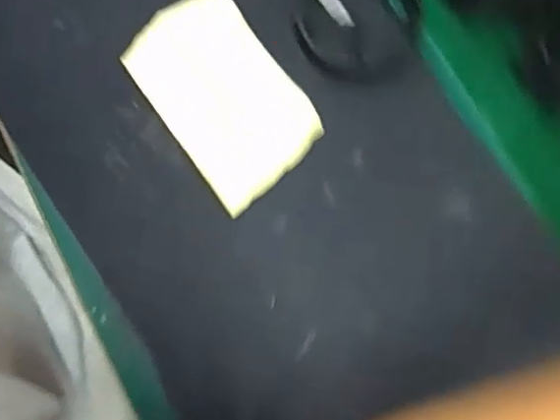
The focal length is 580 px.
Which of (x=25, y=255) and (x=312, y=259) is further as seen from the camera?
(x=25, y=255)

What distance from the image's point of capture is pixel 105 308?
44.2 cm

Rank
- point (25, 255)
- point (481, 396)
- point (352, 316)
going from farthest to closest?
1. point (25, 255)
2. point (352, 316)
3. point (481, 396)

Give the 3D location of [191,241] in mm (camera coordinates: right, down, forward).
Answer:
(-69, 24, 450)

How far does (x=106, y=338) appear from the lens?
17.34 inches

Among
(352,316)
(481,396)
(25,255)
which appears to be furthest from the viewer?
(25,255)

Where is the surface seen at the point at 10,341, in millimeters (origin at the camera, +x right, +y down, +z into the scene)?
(-186, 90, 398)

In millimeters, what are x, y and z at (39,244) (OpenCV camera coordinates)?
(-241, 34, 575)

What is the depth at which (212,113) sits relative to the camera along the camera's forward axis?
461mm

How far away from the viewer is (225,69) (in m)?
0.467

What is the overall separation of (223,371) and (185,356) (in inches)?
1.20

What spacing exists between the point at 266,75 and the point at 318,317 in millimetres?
194

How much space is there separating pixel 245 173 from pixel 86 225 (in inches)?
5.09

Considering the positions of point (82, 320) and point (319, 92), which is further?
point (82, 320)

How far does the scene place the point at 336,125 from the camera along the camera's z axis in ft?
1.516

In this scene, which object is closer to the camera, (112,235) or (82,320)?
(112,235)

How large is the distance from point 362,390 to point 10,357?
0.243 meters

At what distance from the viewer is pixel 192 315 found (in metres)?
0.445

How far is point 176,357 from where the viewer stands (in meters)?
0.439

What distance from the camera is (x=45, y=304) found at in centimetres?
55.2

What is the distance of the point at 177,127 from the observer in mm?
459

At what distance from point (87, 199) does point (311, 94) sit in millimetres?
196

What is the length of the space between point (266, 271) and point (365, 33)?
21.0cm
